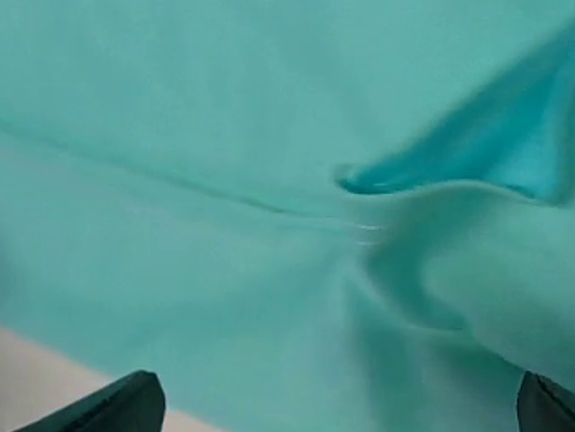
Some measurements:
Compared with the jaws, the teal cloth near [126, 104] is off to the left.
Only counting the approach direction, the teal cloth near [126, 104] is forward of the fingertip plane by 15.4cm.
